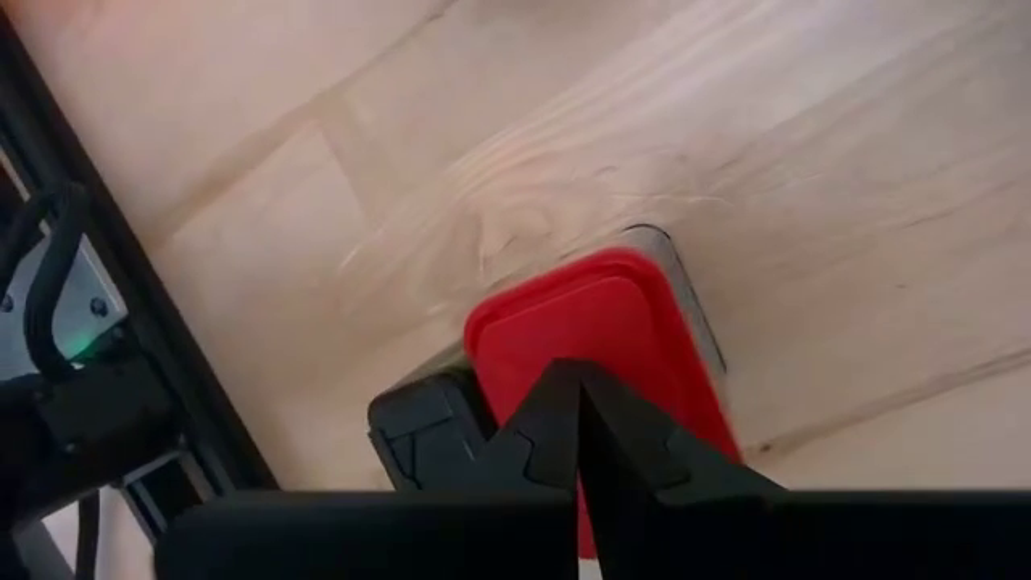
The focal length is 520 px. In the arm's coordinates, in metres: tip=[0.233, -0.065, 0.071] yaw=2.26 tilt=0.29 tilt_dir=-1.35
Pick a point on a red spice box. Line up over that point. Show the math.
Red spice box: at (604, 355)
Going straight down, the gripper lands at: (608, 299)
Error right in the image ≈ 0.007 m
Error up in the image ≈ 0.007 m, ignoring height (the point only appears below the landing spot because of the viewpoint)
Image right, in the arm's axes = (cos(yaw), sin(yaw)) = (cos(2.26), sin(2.26)) = (-0.636, 0.772)
Image up, in the arm's axes = (-sin(yaw), cos(yaw)) = (-0.772, -0.636)
Move = error right × image right + error up × image up = 0.007 × (-0.636, 0.772) + 0.007 × (-0.772, -0.636) = (-0.010, 0.001) m
Target = tip + move = (0.233, -0.065) + (-0.010, 0.001) = (0.223, -0.064) m
Distance to move = √((-0.010)² + 0.001²) = 0.010 m
Lined up before moving (within 0.02 m)? 0.010 < 0.02, so yes
